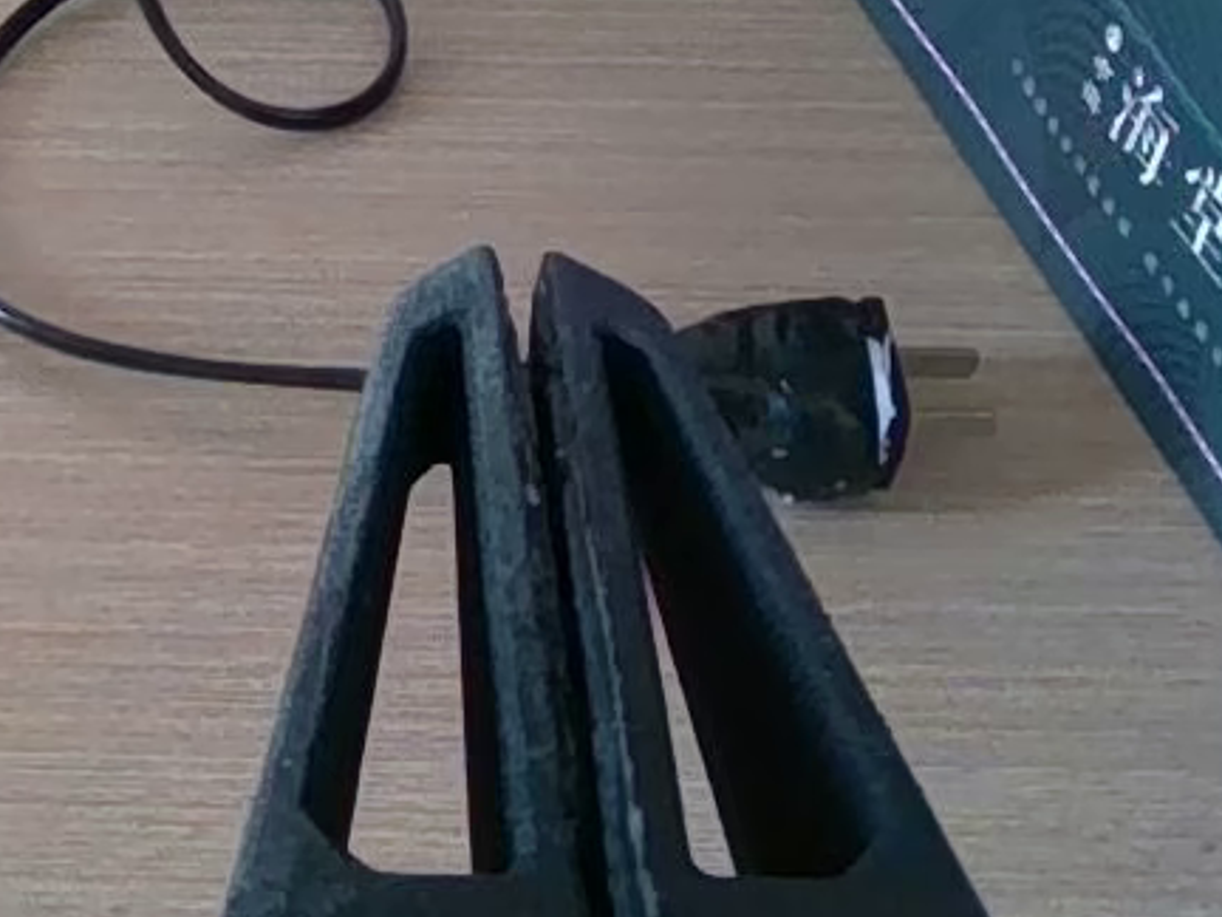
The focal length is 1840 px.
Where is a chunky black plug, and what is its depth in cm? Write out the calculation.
Position in the image: (816, 394)
Edges: (786, 300), (811, 502)
Size in pixels = sqrt((811 - 786)^2 + (502 - 300)^2) = 204 px
True size ≈ 3.2 cm
Depth = focal length * true size / size in pixels = 1840 * 3.2 / 204 = 28.9 cm
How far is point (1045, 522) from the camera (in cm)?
28.6
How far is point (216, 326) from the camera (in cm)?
31.4
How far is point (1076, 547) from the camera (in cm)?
28.3
